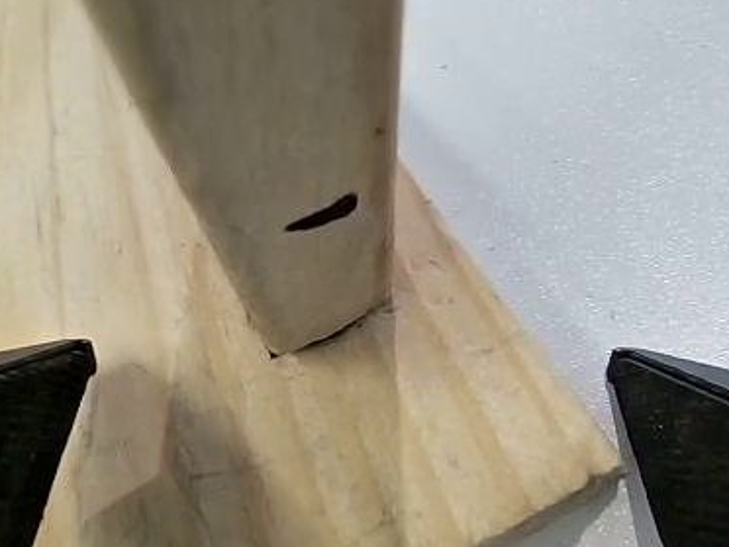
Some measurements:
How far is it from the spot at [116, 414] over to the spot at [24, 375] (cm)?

~3 centimeters

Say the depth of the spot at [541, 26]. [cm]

The depth is 14 centimeters.

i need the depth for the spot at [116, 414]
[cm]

It's 10 centimeters away.

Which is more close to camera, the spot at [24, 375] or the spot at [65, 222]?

That's the spot at [24, 375].

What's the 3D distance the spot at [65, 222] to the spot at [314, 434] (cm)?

Straight line: 8 centimeters.

